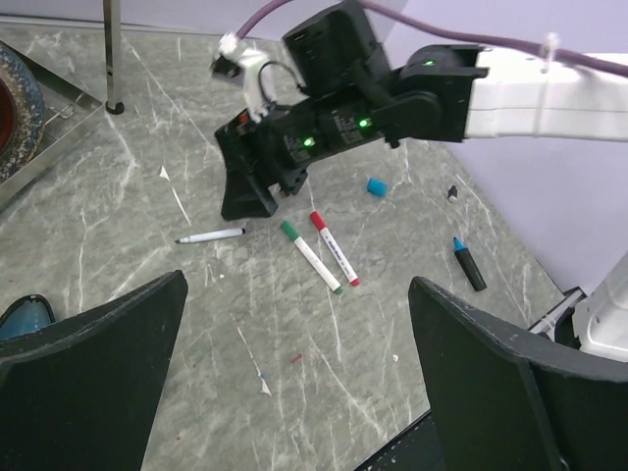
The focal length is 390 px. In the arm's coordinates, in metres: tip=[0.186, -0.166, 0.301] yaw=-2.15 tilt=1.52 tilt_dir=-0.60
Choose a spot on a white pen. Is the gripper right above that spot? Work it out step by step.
White pen: pixel (228, 233)
Spot straight below the gripper: (182, 420)
Gap right in the picture ≈ 0.009 m
Gap up in the picture ≈ 0.220 m
Picture right, in the arm's axes = (cos(yaw), sin(yaw)) = (cos(-2.15), sin(-2.15)) = (-0.547, -0.837)
Picture up, in the arm's axes = (-sin(yaw), cos(yaw)) = (0.837, -0.547)
Move = gap right × picture right + gap up × picture up = 0.009 × (-0.547, -0.837) + 0.220 × (0.837, -0.547) = (0.179, -0.128) m
New position = tip + move = (0.186, -0.166) + (0.179, -0.128) = (0.365, -0.294) m
Length of the move = √(0.179² + (-0.128)²) = 0.220 m
Lined up (within 0.02 m)? 0.220 ≥ 0.02, so no
